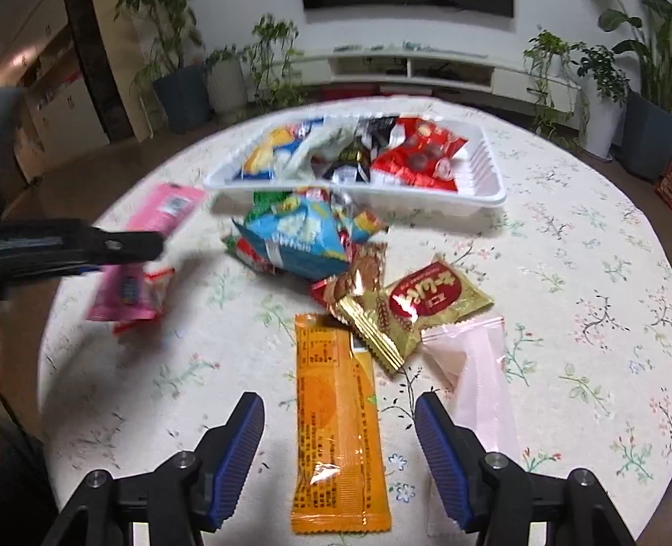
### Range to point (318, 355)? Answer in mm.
171 mm

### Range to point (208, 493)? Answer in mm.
55 mm

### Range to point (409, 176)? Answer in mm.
264 mm

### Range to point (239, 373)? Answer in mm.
174 mm

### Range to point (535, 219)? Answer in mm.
254 mm

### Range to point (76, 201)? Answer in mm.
1832 mm

